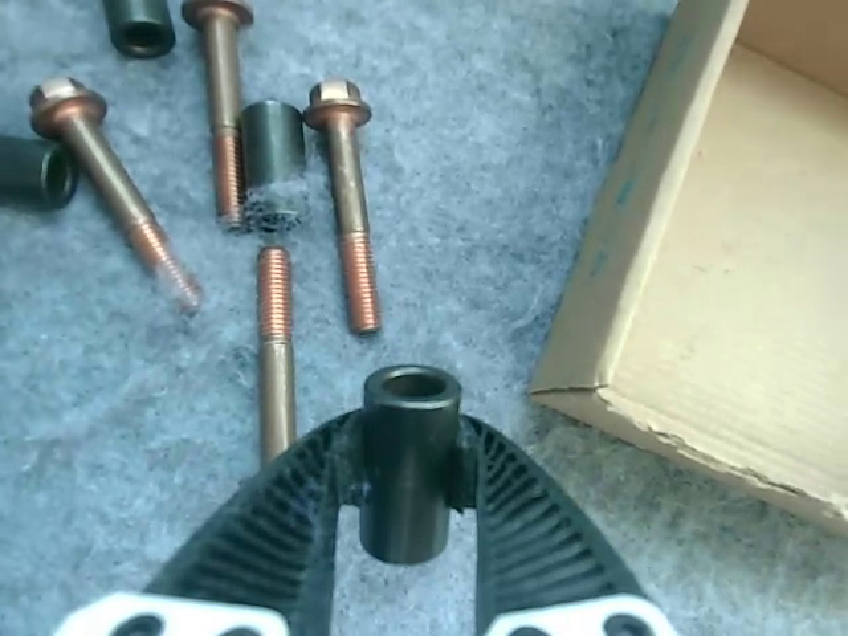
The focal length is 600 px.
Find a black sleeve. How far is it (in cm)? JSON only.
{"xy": [414, 510], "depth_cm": 11.9}
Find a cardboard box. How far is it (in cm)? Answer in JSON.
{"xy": [624, 265], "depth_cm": 14.6}
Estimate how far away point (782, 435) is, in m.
0.195
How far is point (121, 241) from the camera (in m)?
0.174
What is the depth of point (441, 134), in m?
0.196
